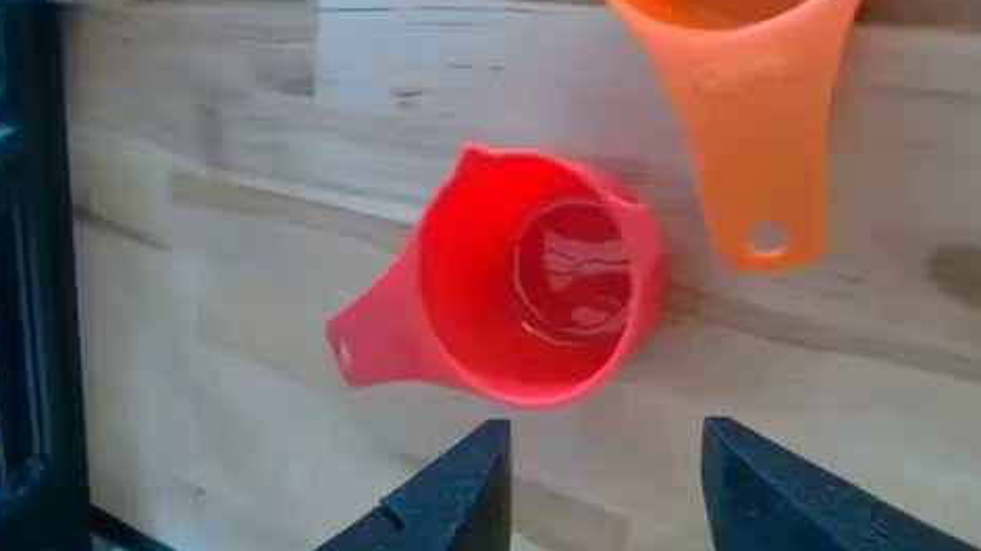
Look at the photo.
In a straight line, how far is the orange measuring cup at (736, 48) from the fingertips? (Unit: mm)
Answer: 105 mm
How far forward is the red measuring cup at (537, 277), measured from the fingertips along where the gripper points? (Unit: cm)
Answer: 15.1 cm
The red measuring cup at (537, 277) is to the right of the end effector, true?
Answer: no
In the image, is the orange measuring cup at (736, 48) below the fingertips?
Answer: no
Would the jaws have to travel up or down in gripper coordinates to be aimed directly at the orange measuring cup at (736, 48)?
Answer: up
